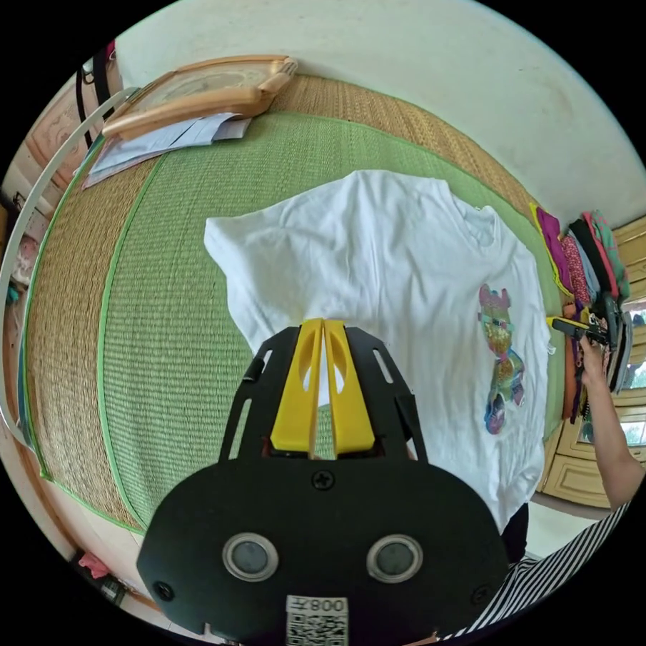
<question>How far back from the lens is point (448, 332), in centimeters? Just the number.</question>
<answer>23.0</answer>
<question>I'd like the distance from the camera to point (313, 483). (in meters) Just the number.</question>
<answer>0.045</answer>
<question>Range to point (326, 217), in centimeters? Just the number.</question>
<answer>21.1</answer>
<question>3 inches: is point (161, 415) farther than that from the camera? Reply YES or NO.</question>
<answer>YES.</answer>
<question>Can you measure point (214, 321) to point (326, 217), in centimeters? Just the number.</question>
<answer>16.3</answer>
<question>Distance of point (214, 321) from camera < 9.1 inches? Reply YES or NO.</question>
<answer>YES.</answer>
